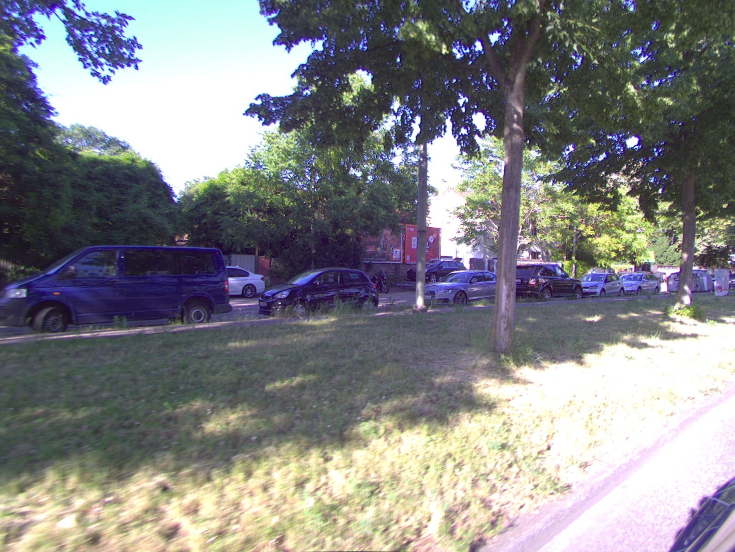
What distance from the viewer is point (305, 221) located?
28.9m

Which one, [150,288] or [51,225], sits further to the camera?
[51,225]

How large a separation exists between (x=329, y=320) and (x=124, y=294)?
4.79 m

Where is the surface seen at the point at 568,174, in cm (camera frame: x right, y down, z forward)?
(678, -332, 1555)

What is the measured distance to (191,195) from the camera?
1053 inches

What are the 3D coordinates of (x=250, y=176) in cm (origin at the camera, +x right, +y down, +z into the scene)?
(-652, -534, 2521)

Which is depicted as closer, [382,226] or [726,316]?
[726,316]

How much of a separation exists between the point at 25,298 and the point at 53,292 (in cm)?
49

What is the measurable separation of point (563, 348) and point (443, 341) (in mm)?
1888

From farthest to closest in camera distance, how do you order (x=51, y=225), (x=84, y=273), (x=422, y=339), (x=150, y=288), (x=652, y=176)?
(x=51, y=225) > (x=652, y=176) > (x=150, y=288) > (x=84, y=273) > (x=422, y=339)

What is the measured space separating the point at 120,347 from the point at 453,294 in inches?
496

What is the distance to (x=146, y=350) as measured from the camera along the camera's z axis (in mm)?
6278

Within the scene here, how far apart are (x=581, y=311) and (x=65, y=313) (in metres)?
13.0

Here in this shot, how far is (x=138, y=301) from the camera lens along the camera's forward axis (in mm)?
10163

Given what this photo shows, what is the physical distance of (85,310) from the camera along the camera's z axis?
9.53m

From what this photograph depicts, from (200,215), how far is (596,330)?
2303cm

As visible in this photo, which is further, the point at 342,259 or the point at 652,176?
the point at 342,259

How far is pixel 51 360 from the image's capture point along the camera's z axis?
5.49m

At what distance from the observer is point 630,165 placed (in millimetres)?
15430

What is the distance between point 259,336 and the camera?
24.5 feet

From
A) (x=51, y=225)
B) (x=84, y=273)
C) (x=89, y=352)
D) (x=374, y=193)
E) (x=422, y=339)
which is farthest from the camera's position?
(x=374, y=193)

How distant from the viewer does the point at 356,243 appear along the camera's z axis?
29.2 m

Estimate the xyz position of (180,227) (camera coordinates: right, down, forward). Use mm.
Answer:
(-10025, -2463, 24181)
